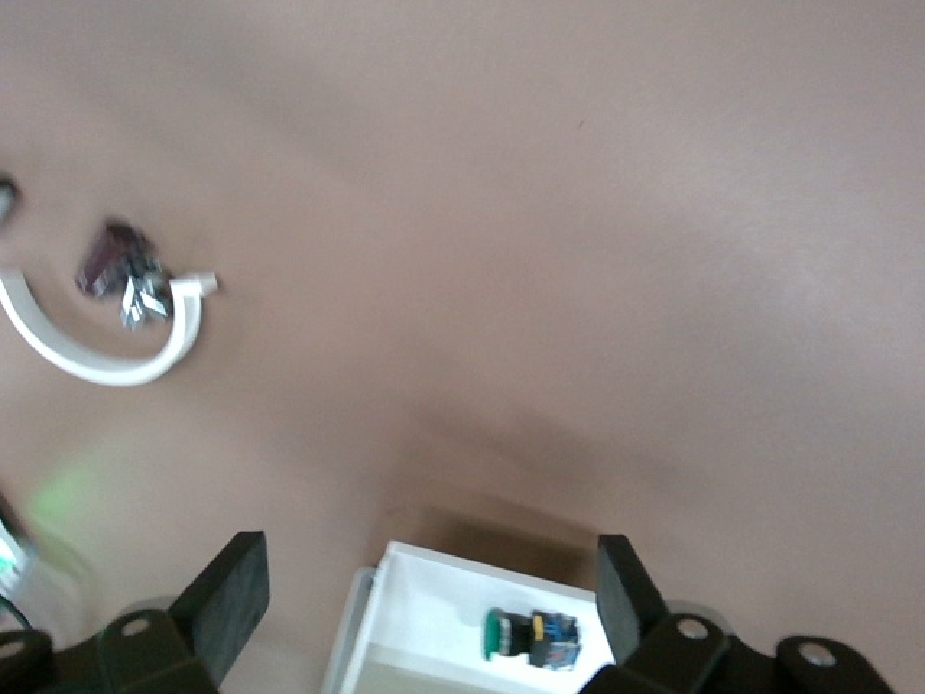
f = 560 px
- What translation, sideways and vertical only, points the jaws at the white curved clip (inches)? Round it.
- It needs 12 inches to the left and 1 inch up.
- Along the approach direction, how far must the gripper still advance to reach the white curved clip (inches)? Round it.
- 13 inches along the approach axis.
